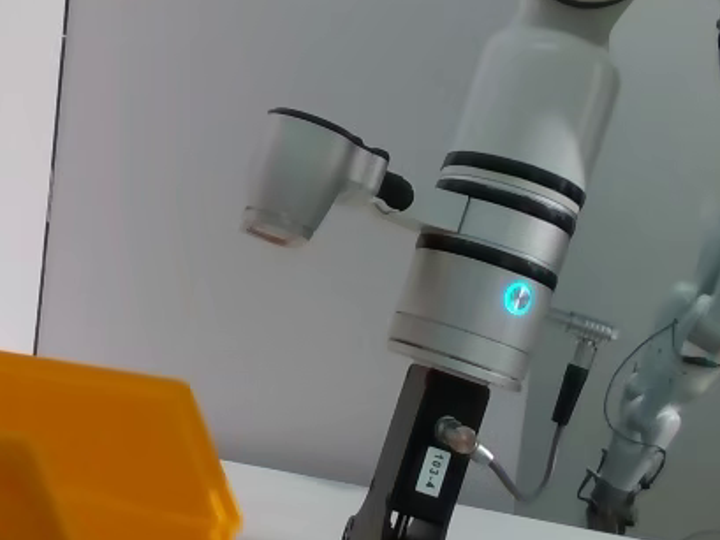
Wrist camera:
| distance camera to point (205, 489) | 0.486 m |
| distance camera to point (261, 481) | 0.770 m |
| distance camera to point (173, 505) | 0.488 m |
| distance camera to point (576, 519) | 2.043 m |
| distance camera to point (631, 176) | 2.036 m |
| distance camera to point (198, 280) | 0.841 m |
